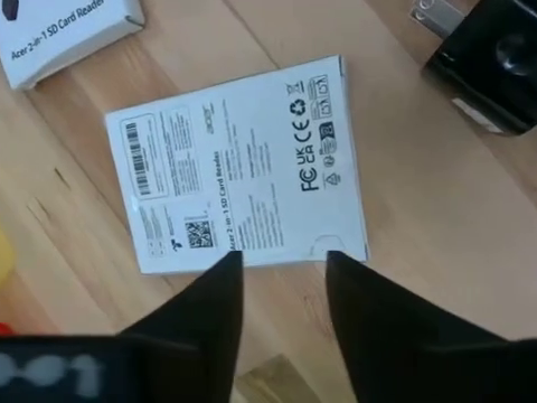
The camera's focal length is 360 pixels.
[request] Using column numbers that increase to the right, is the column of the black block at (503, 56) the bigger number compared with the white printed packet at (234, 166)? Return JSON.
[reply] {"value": "yes"}
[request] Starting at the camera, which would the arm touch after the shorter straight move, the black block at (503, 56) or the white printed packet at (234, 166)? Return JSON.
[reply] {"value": "the black block"}
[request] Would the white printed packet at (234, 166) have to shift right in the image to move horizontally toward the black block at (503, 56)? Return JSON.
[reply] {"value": "yes"}
